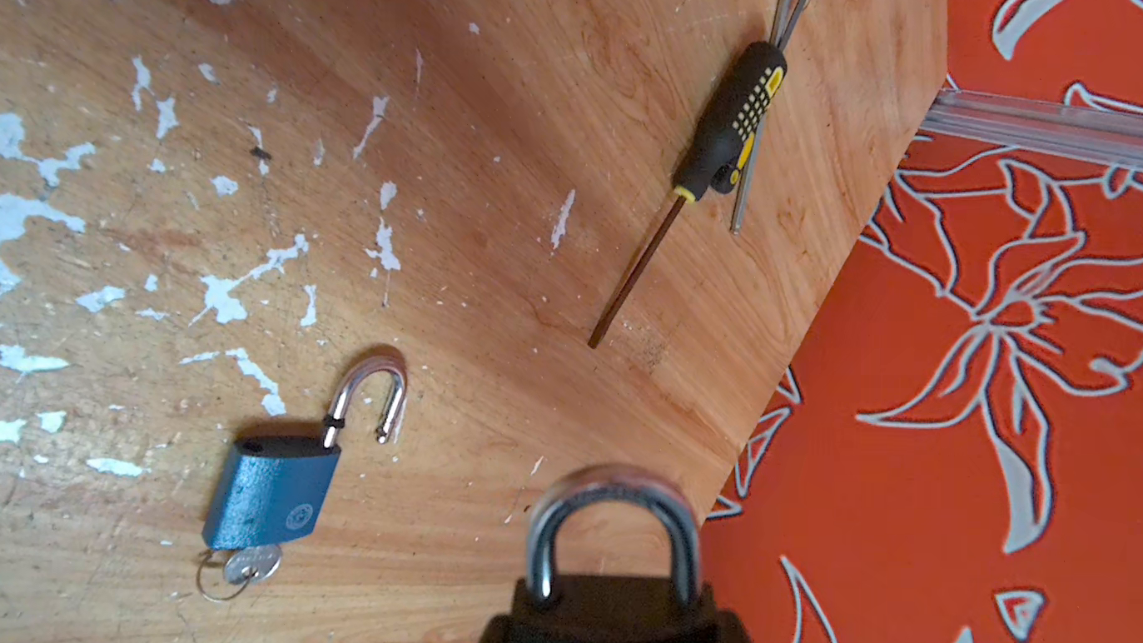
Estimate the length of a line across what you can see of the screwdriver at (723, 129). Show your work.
Actual size ≈ 3.6 cm
Edge pixels: (700, 118), (755, 145)
Size in pixels = sqrt((755 - 700)^2 + (145 - 118)^2) = 61 px
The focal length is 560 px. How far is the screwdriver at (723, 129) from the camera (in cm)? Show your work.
Depth = focal length * actual size / size in pixels = 560 * 3.6 / 61 = 33.0 cm
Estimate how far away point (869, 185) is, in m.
0.564
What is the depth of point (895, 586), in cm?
54.0
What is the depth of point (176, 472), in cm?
19.1
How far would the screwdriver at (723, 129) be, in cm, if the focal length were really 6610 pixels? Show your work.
Depth = focal length * actual size / size in pixels = 6610 * 3.6 / 61 = 390.1 cm
